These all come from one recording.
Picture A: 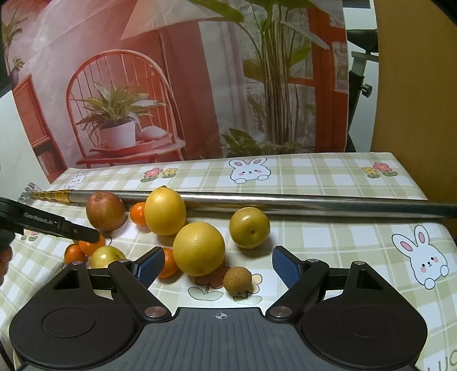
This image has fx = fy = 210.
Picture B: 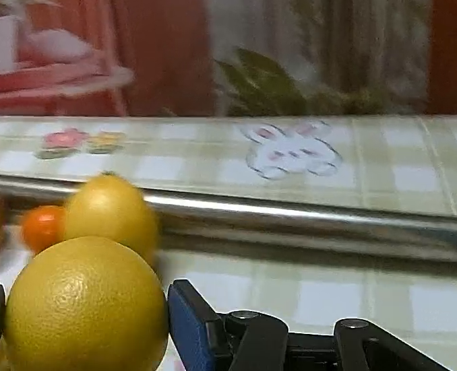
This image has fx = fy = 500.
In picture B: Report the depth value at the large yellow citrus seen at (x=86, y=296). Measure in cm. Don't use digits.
twelve centimetres

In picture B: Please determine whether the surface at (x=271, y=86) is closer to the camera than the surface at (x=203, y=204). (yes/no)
no

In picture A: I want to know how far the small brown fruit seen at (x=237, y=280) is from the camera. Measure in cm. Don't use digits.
twenty centimetres

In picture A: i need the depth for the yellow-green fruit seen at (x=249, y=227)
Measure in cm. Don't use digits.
twenty-three centimetres

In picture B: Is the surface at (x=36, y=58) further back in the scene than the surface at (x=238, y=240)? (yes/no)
yes

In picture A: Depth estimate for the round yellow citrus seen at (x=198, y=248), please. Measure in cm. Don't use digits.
twenty-one centimetres

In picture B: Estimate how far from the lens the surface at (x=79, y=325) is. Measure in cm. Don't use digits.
twelve centimetres

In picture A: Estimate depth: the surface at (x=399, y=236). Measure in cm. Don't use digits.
twenty-one centimetres

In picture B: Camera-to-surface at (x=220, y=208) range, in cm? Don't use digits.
thirty-one centimetres

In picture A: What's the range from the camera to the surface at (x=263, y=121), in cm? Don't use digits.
fifty-eight centimetres

